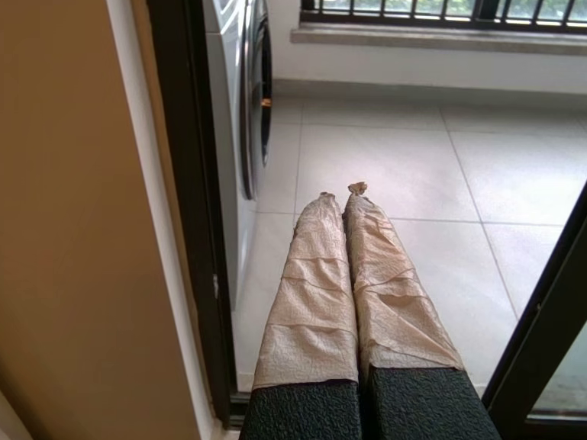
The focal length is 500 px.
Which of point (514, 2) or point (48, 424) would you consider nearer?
point (48, 424)

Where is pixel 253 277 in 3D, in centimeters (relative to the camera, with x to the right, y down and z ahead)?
(-11.6, 16.9, 144.5)

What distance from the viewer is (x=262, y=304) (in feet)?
4.532

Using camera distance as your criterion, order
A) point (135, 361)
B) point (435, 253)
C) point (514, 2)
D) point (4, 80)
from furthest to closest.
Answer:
point (514, 2)
point (435, 253)
point (135, 361)
point (4, 80)

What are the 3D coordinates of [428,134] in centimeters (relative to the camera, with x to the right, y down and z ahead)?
(54.6, -34.3, 200.5)

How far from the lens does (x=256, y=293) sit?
4.618 ft

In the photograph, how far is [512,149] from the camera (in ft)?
6.329

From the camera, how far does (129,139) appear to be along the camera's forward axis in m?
0.531

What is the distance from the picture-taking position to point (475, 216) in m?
1.638

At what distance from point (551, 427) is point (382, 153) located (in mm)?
1156

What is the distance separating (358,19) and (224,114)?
1.482 metres

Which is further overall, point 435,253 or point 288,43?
point 288,43

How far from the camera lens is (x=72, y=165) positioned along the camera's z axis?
560 mm

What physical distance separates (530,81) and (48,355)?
2.135 m

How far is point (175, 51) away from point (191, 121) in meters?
0.086

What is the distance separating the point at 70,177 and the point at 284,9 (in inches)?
71.32

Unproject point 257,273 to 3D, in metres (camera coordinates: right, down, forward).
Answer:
(-0.106, 0.160, 1.461)

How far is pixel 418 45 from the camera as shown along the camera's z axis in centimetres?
212.7

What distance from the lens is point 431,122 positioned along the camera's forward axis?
6.787 feet

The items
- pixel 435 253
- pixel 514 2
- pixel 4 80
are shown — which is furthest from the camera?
pixel 514 2

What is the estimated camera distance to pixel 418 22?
2.175m

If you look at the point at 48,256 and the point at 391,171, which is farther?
the point at 391,171

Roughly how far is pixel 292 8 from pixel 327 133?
1.952 feet
